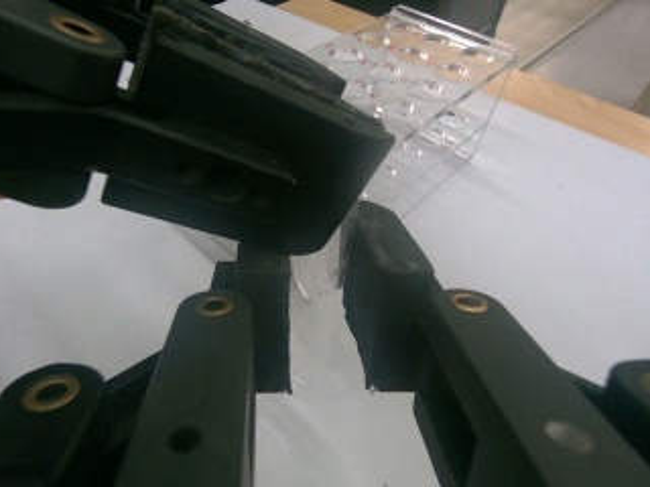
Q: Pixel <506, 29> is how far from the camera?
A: Around 217 centimeters.
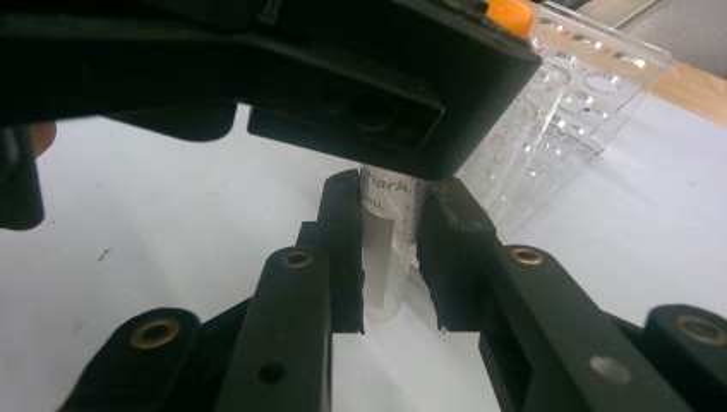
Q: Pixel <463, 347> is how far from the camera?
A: Around 18 centimeters.
